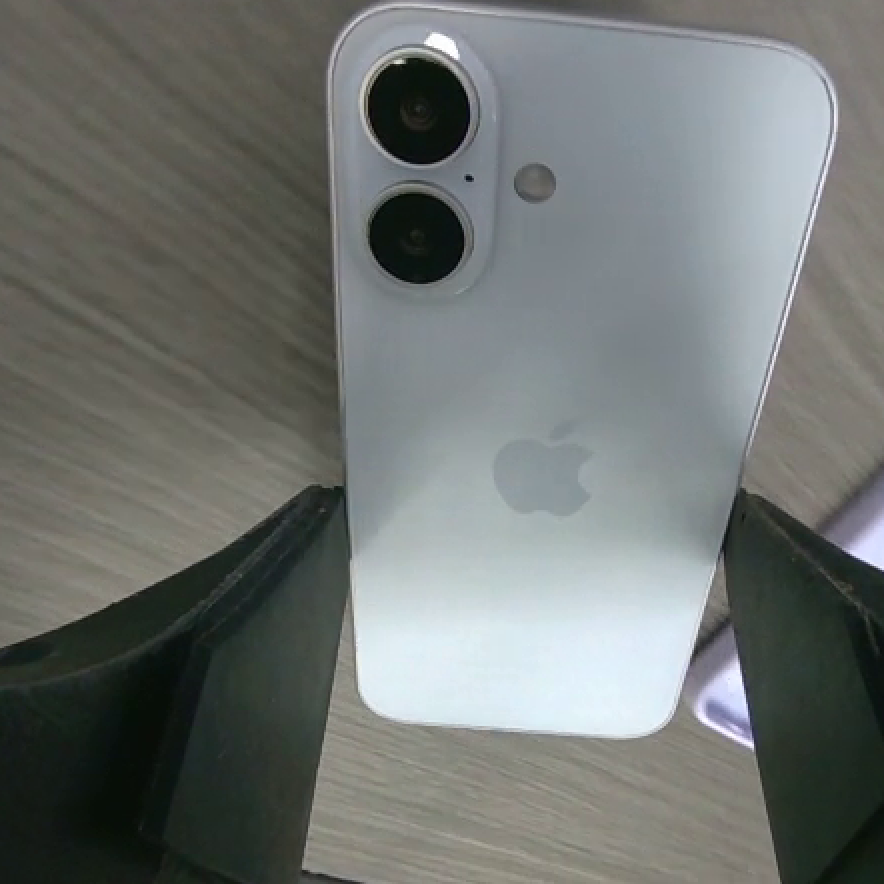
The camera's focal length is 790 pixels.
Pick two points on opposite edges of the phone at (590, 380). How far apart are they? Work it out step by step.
Real size ≈ 6.7 cm
Edge pixels: (340, 350), (761, 401)
Apparent size = √((761 − 340)² + (401 − 350)²) = 424 px
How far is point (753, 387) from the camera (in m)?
0.126
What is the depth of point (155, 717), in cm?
6.7
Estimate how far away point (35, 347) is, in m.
0.138
